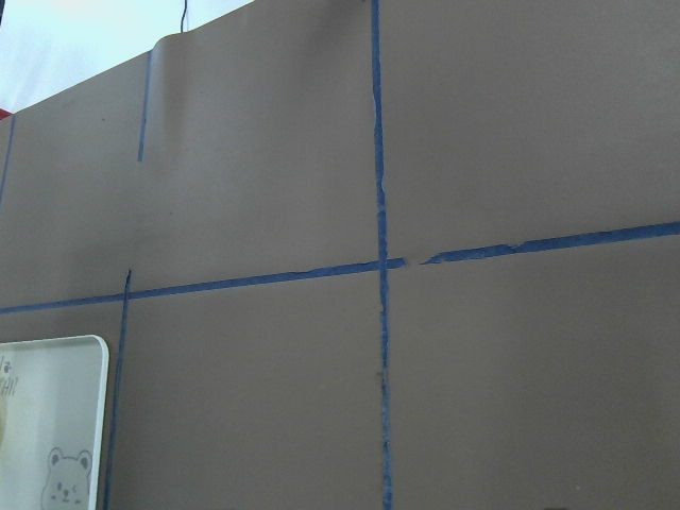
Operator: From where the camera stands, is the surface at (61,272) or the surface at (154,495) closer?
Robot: Of the surface at (61,272) and the surface at (154,495), the camera is closer to the surface at (154,495).
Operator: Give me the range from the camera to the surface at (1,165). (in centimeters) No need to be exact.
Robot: The surface at (1,165) appears at a camera distance of 97 cm.
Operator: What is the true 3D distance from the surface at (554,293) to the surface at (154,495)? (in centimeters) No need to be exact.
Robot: The estimated distance from the surface at (154,495) to the surface at (554,293) is 52 cm.
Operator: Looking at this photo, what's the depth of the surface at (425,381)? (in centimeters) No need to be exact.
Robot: From the lens, the surface at (425,381) is about 46 cm away.
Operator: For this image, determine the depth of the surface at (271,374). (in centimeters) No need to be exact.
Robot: The surface at (271,374) sits 55 cm from the camera.
